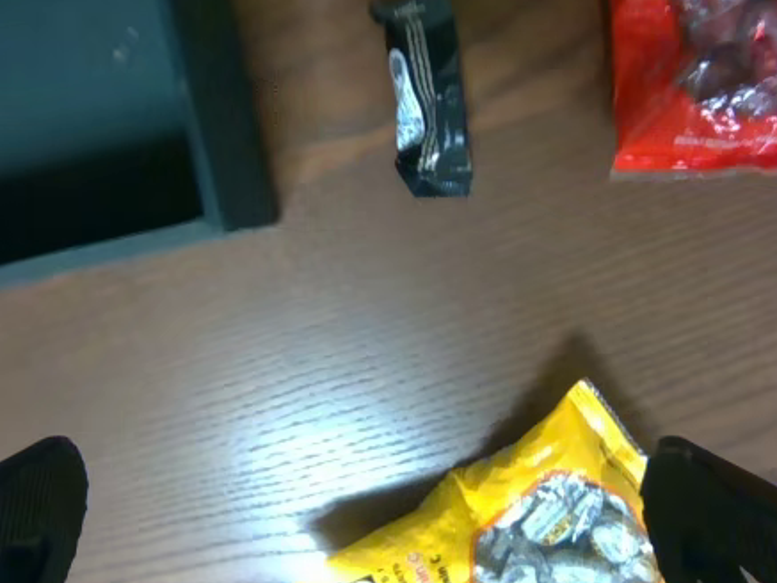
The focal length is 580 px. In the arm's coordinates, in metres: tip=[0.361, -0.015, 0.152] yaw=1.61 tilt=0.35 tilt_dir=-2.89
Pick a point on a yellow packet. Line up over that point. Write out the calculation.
Yellow packet: at (527, 527)
Where the gripper would land: (390, 319)
Gap right in the image ≈ 0.059 m
Gap up in the image ≈ -0.082 m
Image right, in the arm's axes = (cos(yaw), sin(yaw)) = (cos(1.61), sin(1.61)) = (-0.039, 0.999)
Image up, in the arm's axes = (-sin(yaw), cos(yaw)) = (-0.999, -0.039)
Move = gap right · image right + gap up · image up = 0.059 · (-0.039, 0.999) + (-0.082) · (-0.999, -0.039) = (0.080, 0.062) m
Goal = tip + move = (0.361, -0.015) + (0.080, 0.062) = (0.441, 0.047) m
Length of the move = √(0.080² + 0.062²) = 0.101 m
Lined up already (within 0.02 m)? 0.101 ≥ 0.02, so no
